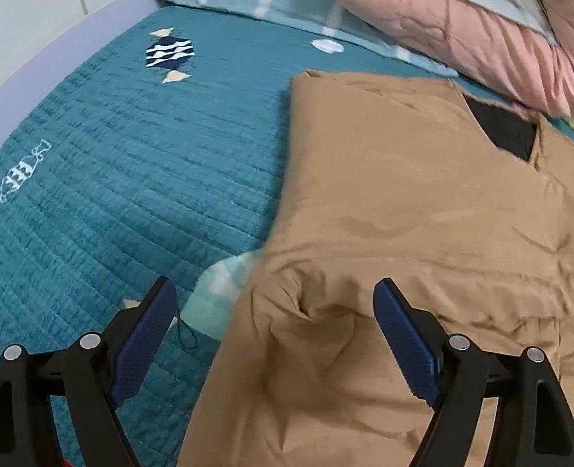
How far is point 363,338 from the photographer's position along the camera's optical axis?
14.2cm

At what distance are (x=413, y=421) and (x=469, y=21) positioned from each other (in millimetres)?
422

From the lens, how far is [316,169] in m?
0.20

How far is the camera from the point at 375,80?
26.8 centimetres

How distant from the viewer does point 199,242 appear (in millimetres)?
207

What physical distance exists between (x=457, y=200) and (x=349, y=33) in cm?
29.8

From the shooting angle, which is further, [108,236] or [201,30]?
[201,30]

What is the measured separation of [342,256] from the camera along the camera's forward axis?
0.16m

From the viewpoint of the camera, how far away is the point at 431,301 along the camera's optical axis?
0.16m

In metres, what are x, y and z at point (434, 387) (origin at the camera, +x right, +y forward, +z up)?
(0.039, 0.065, -0.042)

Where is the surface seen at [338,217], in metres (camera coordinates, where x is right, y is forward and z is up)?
(0.032, 0.181, 0.010)

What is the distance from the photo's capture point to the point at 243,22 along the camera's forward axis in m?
0.36

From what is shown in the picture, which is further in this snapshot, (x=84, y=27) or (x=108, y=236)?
(x=84, y=27)

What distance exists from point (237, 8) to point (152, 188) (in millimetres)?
337

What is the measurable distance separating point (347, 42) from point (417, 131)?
0.694ft

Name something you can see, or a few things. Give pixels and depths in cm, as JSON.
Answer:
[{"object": "tan garment", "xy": [445, 228], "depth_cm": 18.4}]

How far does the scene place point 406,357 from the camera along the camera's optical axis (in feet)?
0.27

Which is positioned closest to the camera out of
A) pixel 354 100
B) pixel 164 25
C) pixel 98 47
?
pixel 354 100
